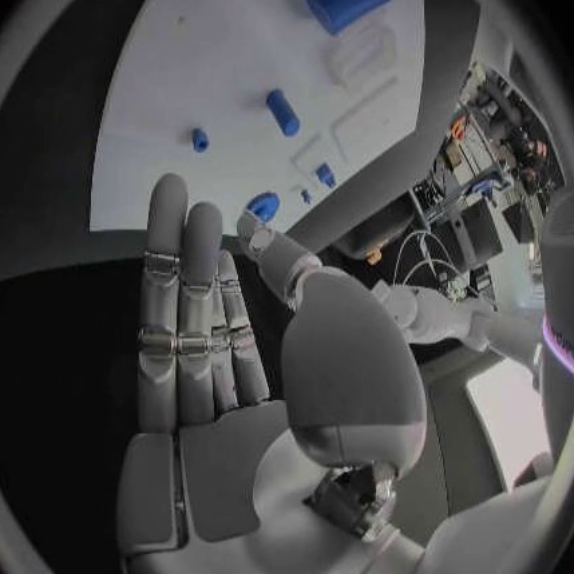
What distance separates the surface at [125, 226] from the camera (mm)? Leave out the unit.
159
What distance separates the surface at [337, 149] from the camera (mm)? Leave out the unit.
247
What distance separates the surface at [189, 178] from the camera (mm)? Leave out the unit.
169
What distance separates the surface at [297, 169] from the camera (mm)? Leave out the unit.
253
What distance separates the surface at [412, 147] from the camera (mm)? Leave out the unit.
327
